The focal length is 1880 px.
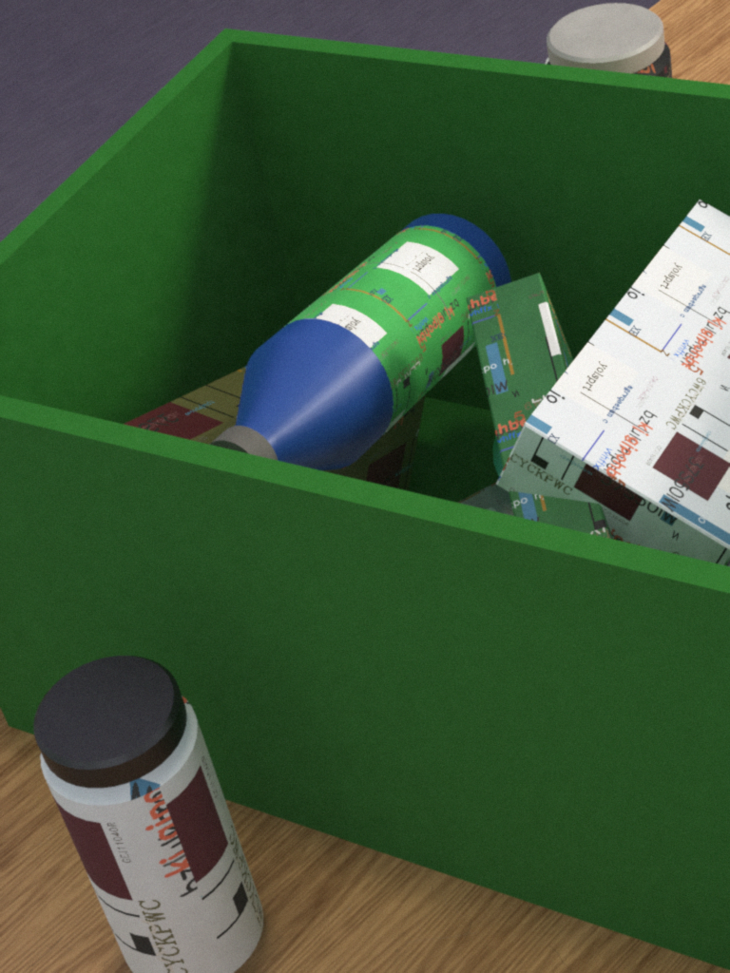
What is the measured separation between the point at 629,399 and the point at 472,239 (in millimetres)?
191

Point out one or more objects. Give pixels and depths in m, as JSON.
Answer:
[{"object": "bottle", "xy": [366, 347], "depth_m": 0.824}]

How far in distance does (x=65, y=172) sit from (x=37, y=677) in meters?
2.305

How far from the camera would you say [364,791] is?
80.4 centimetres

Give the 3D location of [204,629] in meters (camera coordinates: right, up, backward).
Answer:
(-0.067, -0.060, -0.781)

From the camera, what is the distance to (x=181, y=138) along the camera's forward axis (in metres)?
0.934

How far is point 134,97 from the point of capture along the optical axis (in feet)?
10.596

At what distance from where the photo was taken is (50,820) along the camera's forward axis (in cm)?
87.9

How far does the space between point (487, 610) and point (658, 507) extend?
0.080 metres

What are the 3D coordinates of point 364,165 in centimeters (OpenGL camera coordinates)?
(0.0, 16.5, -96.8)

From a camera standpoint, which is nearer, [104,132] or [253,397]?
[253,397]

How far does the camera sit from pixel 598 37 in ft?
3.655

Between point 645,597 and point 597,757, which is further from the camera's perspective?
point 597,757

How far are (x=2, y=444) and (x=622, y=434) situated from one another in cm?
25.0

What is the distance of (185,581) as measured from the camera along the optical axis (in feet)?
2.504

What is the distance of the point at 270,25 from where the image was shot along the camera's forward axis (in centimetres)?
334.2

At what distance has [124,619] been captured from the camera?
0.807m

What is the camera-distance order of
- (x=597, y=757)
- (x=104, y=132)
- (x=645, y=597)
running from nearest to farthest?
(x=645, y=597) < (x=597, y=757) < (x=104, y=132)
